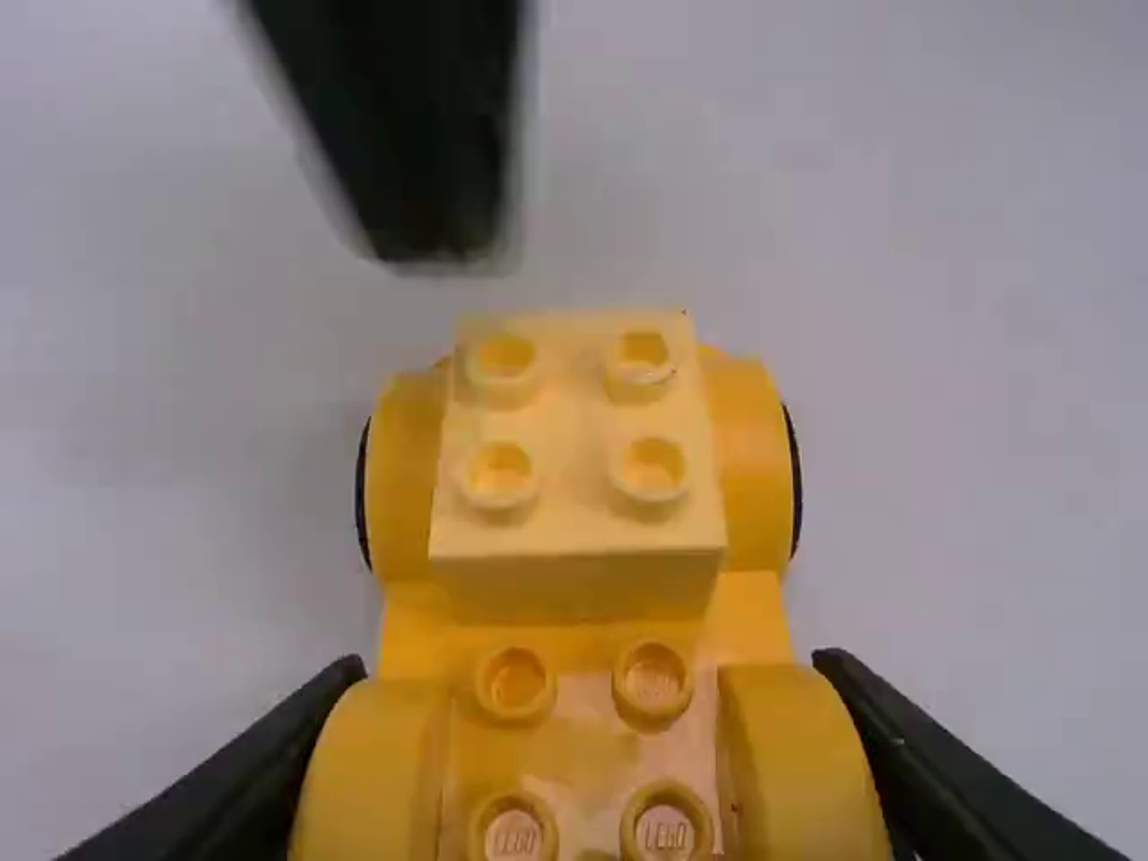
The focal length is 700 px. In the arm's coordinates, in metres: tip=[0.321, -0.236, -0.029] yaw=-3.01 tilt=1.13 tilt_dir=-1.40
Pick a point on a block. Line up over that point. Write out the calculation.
Block: at (574, 413)
Spot straight below the gripper: (592, 691)
Gap right in the picture: about 0.001 m
Gap up in the picture: about 0.022 m
Picture right, in the arm's axes = (cos(yaw), sin(yaw)) = (cos(-3.01), sin(-3.01)) = (-0.991, -0.131)
Picture up, in the arm's axes = (-sin(yaw), cos(yaw)) = (0.131, -0.991)
Move = gap right * picture right + gap up * picture up = 0.001 * (-0.991, -0.131) + 0.022 * (0.131, -0.991) = (0.002, -0.022) m
Goal = tip + move = (0.321, -0.236) + (0.002, -0.022) = (0.323, -0.258) m
Length of the move = sqrt(0.002^2 + (-0.022)^2) = 0.022 m
Lined up before moving (within 0.02 m)? 0.022 >= 0.02, so no
